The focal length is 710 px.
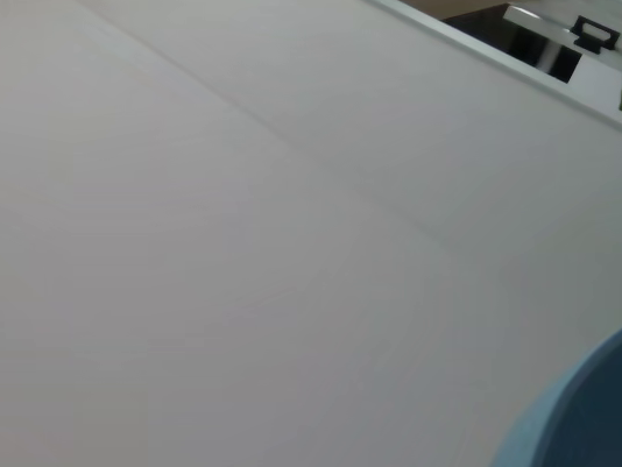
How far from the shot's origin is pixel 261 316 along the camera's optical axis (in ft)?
1.66

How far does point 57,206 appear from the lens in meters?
0.56

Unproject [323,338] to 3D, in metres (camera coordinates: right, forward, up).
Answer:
(0.009, 0.502, -0.074)

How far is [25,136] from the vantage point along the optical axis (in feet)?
2.04

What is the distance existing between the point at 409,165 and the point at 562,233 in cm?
15.8

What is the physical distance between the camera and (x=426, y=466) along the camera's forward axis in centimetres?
43.6

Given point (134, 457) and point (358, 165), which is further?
point (358, 165)

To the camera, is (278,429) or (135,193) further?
(135,193)

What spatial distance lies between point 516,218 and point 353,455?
1.117 feet

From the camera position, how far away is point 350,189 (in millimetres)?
662

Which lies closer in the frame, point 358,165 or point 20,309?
point 20,309

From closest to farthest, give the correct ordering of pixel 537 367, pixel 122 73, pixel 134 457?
pixel 134 457 → pixel 537 367 → pixel 122 73

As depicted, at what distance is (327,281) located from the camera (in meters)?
0.55

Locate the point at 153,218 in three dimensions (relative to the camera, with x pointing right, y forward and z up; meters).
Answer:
(-0.127, 0.569, 0.012)

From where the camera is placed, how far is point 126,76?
0.75m

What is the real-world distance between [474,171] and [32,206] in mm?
432

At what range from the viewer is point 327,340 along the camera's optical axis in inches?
19.71

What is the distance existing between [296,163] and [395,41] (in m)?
0.38

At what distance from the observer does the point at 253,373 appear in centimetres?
46.3

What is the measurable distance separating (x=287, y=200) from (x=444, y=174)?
18.6 cm

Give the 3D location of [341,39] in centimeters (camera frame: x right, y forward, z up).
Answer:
(4.1, 95.2, 26.0)

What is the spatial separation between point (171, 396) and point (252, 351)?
66 millimetres

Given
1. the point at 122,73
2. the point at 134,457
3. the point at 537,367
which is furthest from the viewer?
the point at 122,73
